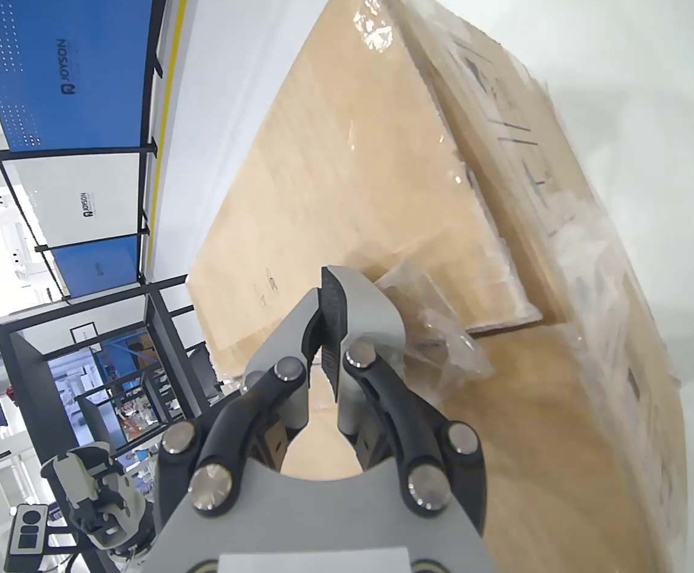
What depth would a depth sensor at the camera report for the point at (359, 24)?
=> around 8.9 cm
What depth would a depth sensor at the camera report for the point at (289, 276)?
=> around 16.2 cm
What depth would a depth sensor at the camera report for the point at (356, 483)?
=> around 6.1 cm
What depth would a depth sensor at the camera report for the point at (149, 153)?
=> around 252.9 cm
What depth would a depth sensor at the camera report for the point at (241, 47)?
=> around 131.5 cm
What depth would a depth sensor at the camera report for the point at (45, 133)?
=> around 189.7 cm
